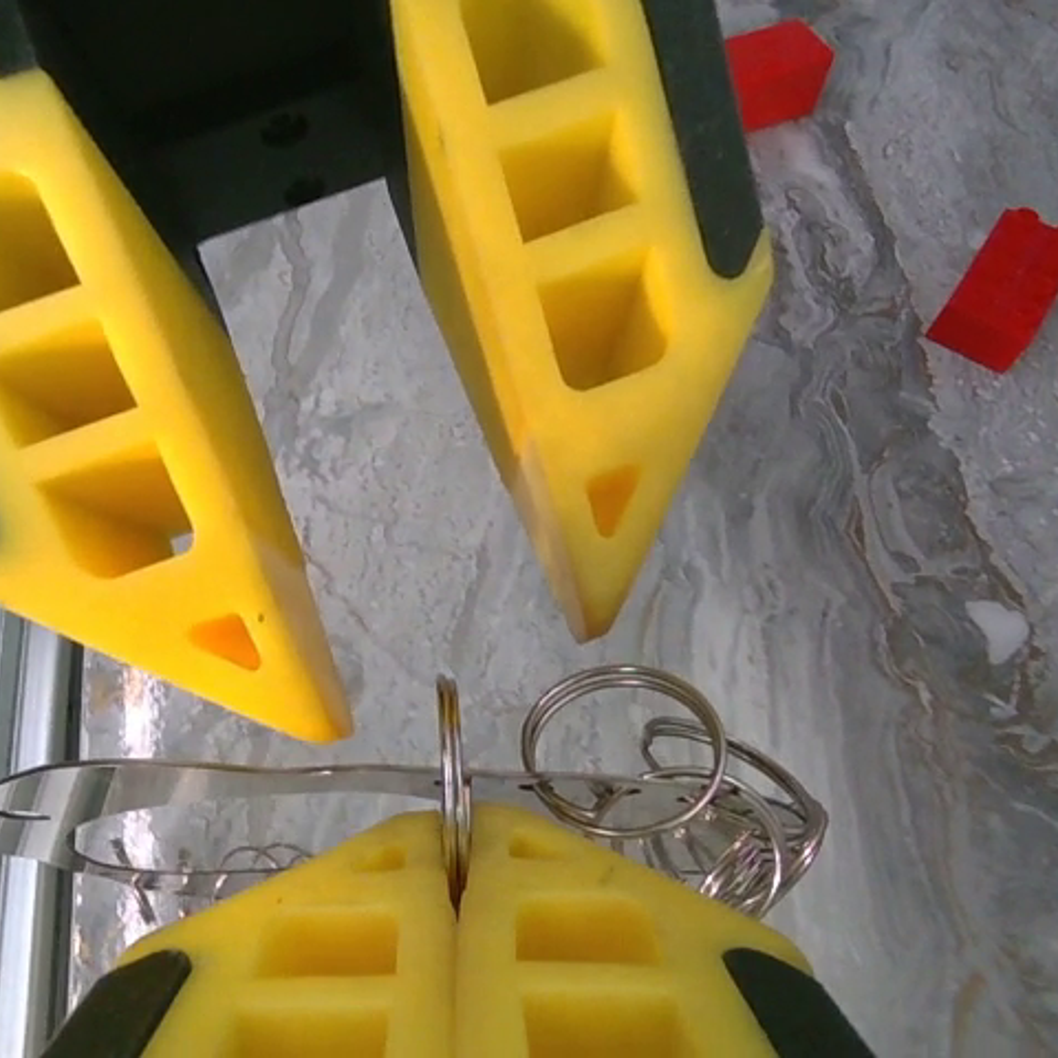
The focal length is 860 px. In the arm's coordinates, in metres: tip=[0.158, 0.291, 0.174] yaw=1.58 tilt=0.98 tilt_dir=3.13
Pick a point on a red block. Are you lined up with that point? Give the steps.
Red block: pixel (988, 320)
Going straight down, the gripper lands at: (444, 969)
Gap right in the image ≈ 0.202 m
Gap up in the image ≈ 0.206 m
Image right, in the arm's axes = (cos(yaw), sin(yaw)) = (cos(1.58), sin(1.58)) = (-0.009, 1.000)
Image up, in the arm's axes = (-sin(yaw), cos(yaw)) = (-1.000, -0.009)
Move = gap right · image right + gap up · image up = 0.202 · (-0.009, 1.000) + 0.206 · (-1.000, -0.009) = (-0.208, 0.200) m
Target = tip + move = (0.158, 0.291) + (-0.208, 0.200) = (-0.050, 0.491) m
Length of the move = √((-0.208)² + 0.200²) = 0.289 m
Lined up (within 0.02 m)? 0.289 ≥ 0.02, so no
